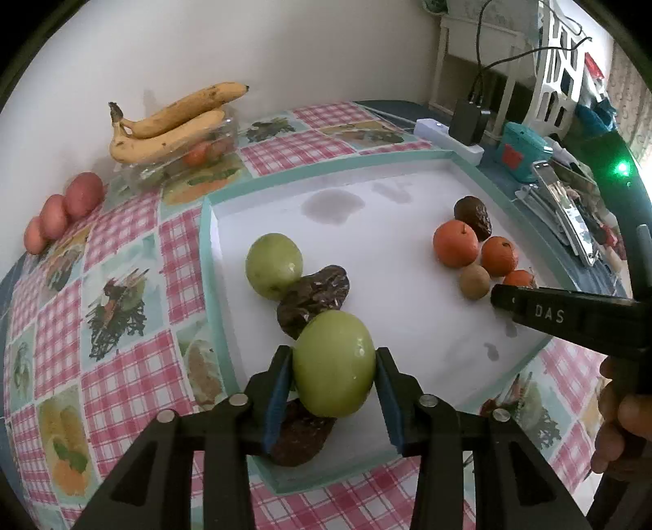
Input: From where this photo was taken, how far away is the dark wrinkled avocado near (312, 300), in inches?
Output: 5.4
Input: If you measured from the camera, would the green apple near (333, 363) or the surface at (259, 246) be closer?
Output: green apple near (333, 363)
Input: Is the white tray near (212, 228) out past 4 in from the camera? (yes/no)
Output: Yes
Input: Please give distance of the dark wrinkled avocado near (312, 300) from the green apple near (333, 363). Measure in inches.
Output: 2.1
